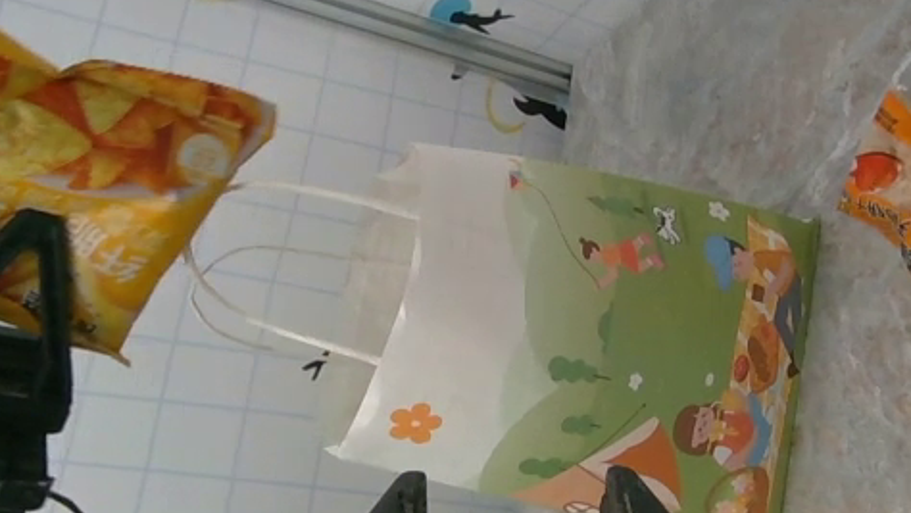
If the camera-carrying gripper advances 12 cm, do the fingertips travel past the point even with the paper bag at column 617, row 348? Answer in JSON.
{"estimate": false}
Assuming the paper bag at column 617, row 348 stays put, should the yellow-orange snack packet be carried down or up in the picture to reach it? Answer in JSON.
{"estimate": "down"}
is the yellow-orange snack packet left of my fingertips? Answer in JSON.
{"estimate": true}
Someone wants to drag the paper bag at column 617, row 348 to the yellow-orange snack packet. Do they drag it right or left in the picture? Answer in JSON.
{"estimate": "left"}
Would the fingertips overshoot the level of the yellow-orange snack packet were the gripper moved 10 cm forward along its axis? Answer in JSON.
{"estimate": false}
